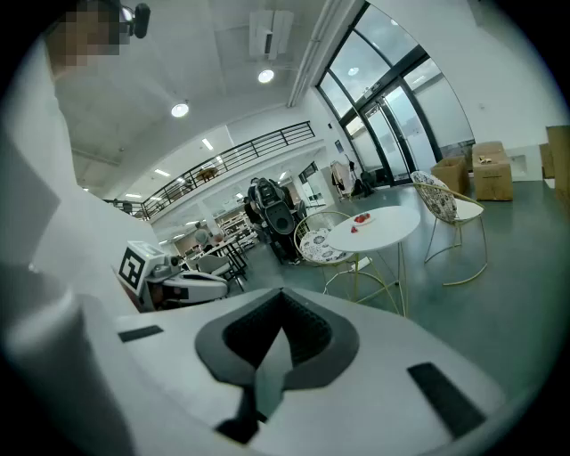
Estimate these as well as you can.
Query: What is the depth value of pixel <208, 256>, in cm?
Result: Approximately 181.1 centimetres.
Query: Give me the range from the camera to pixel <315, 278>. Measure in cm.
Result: The depth is 154.2 centimetres.
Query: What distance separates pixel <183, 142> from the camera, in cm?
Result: Approximately 390.5 centimetres.
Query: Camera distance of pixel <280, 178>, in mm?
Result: Approximately 5672 millimetres.
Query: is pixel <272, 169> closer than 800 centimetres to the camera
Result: Yes
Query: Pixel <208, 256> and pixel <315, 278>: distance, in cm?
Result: Around 153.0 centimetres, point to point.
